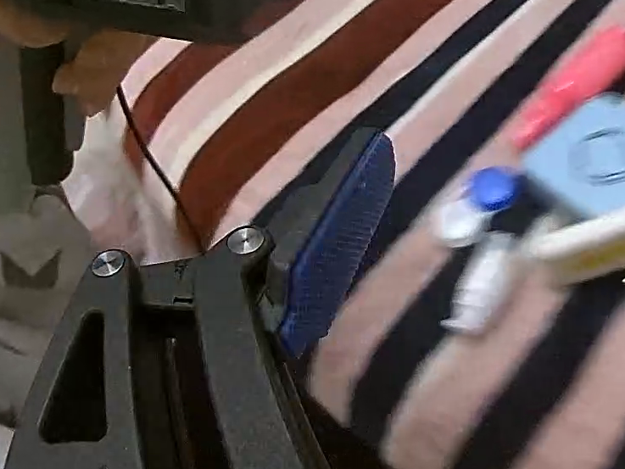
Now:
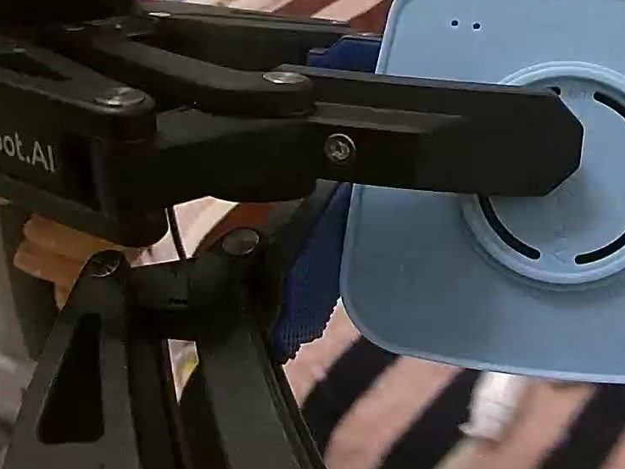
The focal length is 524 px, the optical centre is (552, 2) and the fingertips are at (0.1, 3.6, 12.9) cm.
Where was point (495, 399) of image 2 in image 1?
[482, 289]
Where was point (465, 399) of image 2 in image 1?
[451, 291]
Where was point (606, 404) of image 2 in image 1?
[590, 292]
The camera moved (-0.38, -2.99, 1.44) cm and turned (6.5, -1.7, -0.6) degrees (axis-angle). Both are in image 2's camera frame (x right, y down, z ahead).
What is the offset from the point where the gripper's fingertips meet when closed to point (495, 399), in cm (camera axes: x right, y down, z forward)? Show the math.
Match in image 1: (482, 289)
Lens distortion: too large to triangulate
Depth ≈ 22.9 cm
Right of the camera ≈ -3.2 cm
Down from the camera ≈ 22.2 cm
Offset = (right, down, depth) − fingertips = (-3.2, 22.2, 22.9) − (0.1, 3.6, 12.9) = (-3.3, 18.6, 10.0) cm
Between the fingers? no
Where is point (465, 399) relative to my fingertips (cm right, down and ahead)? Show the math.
Match in image 1: (451, 291)
Lens distortion: too large to triangulate
Depth ≈ 23.2 cm
Right of the camera ≈ -4.9 cm
Down from the camera ≈ 22.7 cm
Offset = (right, down, depth) − fingertips = (-4.9, 22.7, 23.2) − (0.1, 3.6, 12.9) = (-5.0, 19.1, 10.3) cm
Between the fingers? no
